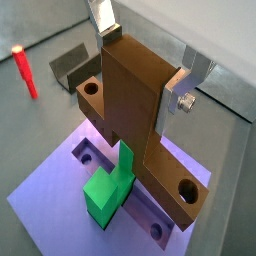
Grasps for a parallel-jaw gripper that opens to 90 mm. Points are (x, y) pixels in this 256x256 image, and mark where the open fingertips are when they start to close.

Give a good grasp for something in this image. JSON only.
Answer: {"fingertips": [[12, 69], [33, 62]]}

